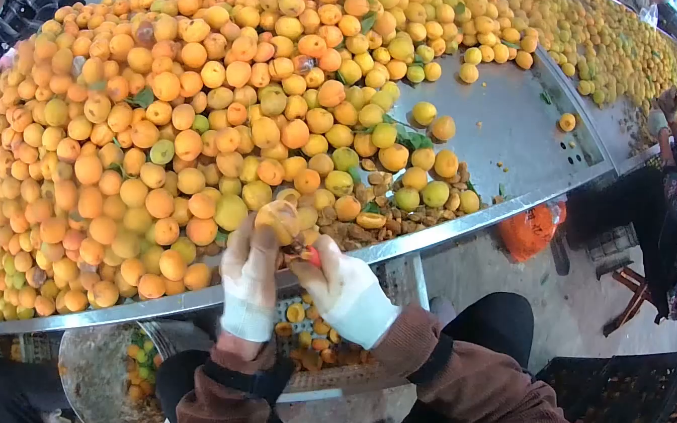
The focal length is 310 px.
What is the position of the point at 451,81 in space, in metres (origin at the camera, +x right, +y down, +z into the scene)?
(0.263, -0.290, 0.629)

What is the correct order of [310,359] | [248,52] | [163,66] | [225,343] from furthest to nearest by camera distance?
1. [310,359]
2. [248,52]
3. [163,66]
4. [225,343]

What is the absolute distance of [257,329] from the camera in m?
0.29

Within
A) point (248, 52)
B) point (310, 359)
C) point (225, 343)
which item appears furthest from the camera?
point (310, 359)

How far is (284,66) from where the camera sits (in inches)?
18.29

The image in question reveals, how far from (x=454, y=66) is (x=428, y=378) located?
2.138 feet

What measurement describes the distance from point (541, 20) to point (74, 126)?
1.26 m

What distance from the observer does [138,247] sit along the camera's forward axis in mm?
406

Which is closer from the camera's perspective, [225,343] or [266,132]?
[225,343]

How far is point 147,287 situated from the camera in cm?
37.5

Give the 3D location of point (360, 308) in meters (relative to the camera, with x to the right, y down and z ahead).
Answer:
(0.024, 0.098, 0.304)

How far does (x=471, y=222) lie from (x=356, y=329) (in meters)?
0.26

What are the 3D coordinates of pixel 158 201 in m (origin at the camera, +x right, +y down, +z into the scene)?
(-0.264, -0.015, 0.404)

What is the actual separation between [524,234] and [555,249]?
0.763ft

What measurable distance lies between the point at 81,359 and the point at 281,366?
55.7cm

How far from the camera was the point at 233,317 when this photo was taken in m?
0.28

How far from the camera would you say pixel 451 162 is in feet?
1.62

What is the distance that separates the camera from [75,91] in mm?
327

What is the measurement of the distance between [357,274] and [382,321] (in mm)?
57

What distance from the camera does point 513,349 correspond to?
35.2 centimetres

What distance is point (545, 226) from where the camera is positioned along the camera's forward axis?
73.4cm

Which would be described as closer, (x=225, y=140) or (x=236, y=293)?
(x=236, y=293)
